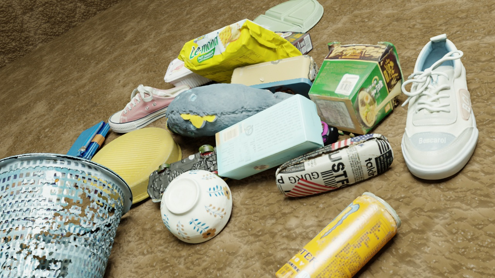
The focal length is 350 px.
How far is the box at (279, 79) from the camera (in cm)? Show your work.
Edges: (234, 69), (312, 82)
Real size: about 15.2 cm
Apparent size = sqrt((312 - 234)^2 + (82 - 69)^2) = 79 px
Distance = focal length * real size / apparent size = 350 * 15.2 / 79 = 67.3 cm
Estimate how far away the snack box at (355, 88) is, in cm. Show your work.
Edges: (308, 91), (401, 91)
Real size: about 14.6 cm
Apparent size = 401 - 308 = 93 px
Distance = focal length * real size / apparent size = 350 * 14.6 / 93 = 54.9 cm
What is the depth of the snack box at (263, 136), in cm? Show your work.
Edges: (216, 160), (319, 116)
Real size: about 17.1 cm
Apparent size = sqrt((319 - 216)^2 + (160 - 116)^2) = 112 px
Distance = focal length * real size / apparent size = 350 * 17.1 / 112 = 53.4 cm
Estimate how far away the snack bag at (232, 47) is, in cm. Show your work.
Edges: (178, 58), (301, 52)
Real size: about 25.7 cm
Apparent size = sqrt((301 - 178)^2 + (58 - 52)^2) = 123 px
Distance = focal length * real size / apparent size = 350 * 25.7 / 123 = 73.1 cm
